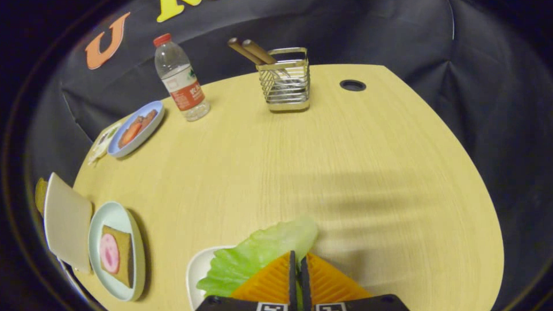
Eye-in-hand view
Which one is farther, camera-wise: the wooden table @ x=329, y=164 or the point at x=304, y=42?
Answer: The point at x=304, y=42 is further away.
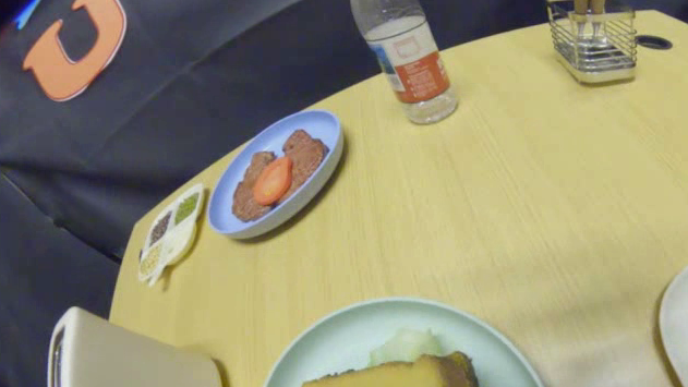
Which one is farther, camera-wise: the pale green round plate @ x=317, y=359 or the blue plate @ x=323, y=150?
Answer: The blue plate is further away.
